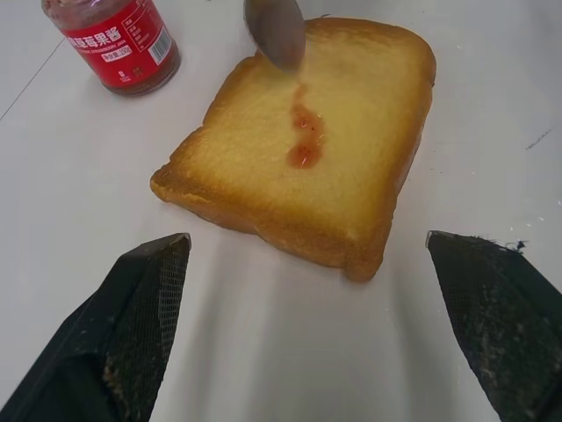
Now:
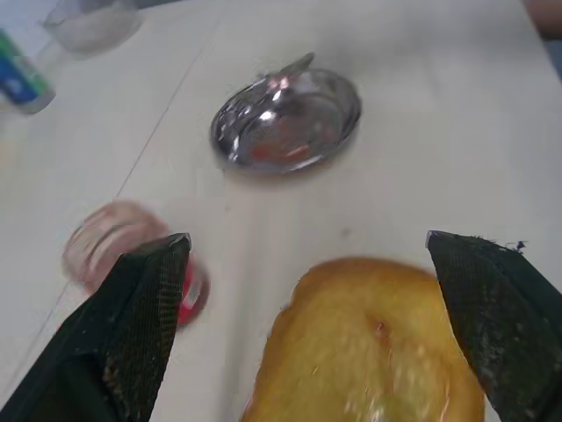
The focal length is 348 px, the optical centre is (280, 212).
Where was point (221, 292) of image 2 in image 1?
[191, 66]
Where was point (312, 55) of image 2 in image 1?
out of view
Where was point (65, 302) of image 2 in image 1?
[38, 82]
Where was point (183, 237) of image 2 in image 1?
on the gripper
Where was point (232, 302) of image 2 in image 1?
[200, 74]
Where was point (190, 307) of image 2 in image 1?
[156, 66]
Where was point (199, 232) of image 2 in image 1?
[177, 21]
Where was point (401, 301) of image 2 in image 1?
[366, 49]
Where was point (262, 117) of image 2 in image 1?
out of view
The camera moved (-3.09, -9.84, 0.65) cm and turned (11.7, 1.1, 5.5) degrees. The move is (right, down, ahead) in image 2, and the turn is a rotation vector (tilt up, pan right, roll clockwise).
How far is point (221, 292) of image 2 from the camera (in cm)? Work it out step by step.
In image 1: (191, 66)
Lens distortion: small
Without the rotation = (191, 66) rotated by (-11.7, -1.1, -5.5) degrees = (180, 152)
Shift in y = 152 - 292 = -140 px
Pixels from centre = 152 - 212 = -60 px
Depth = (focal length * move down - pixels from centre * move ahead) / shift = (348 * (-9.84) - (-60) * 0.65) / (-140) = (-3424.32 - (-39)) / (-140) = -3385.32 / (-140) = 24.2 cm
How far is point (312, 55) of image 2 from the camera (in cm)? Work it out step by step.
In image 1: out of view, so can't triangulate
Depth ~ 39.3 cm
